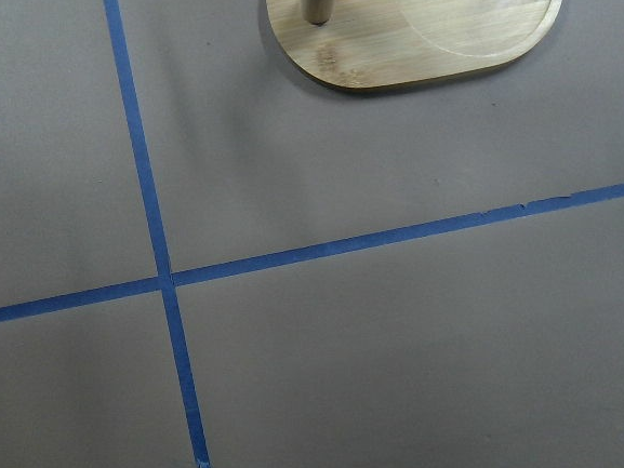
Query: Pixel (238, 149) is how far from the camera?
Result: approx. 36.5 cm
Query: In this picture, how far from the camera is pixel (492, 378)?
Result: approx. 36.9 cm
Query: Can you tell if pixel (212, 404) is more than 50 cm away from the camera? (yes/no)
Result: no
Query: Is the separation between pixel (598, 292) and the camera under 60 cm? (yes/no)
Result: yes
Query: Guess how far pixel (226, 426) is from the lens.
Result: approx. 35.9 cm
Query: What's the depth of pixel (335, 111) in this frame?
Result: approx. 36.9 cm
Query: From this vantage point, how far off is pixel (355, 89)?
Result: approx. 36.5 cm
